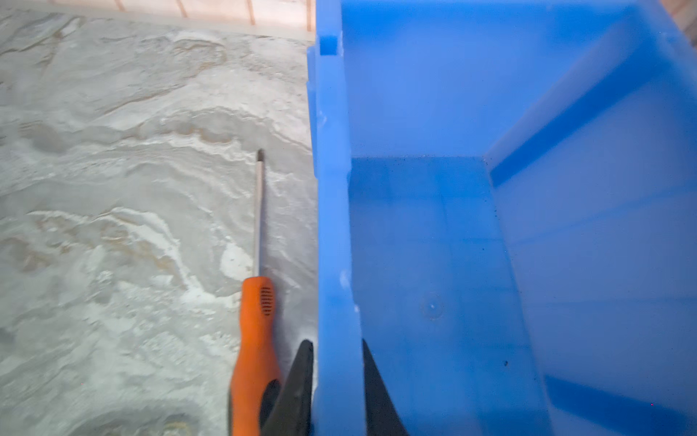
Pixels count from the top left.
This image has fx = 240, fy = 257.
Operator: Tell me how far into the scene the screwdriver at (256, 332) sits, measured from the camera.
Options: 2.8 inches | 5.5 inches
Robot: 5.5 inches
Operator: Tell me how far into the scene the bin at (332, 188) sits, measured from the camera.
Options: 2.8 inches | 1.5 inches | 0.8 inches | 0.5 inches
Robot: 2.8 inches
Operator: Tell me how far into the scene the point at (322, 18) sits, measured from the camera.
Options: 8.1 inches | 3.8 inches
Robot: 3.8 inches
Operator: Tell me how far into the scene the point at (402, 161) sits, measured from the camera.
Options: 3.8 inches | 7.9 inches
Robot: 7.9 inches
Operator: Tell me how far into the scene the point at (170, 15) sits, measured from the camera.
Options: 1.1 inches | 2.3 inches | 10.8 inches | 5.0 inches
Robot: 10.8 inches
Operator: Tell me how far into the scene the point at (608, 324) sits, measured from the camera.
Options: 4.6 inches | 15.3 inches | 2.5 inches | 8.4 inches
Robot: 4.6 inches
